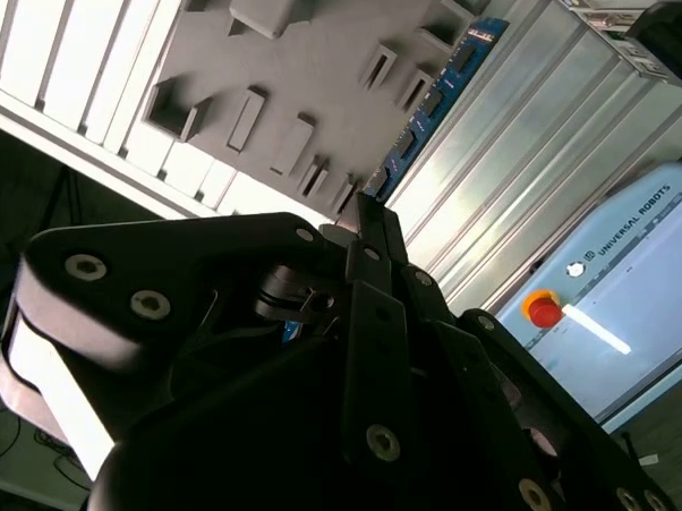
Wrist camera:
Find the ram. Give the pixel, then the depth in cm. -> x=436, y=96, 17.0 cm
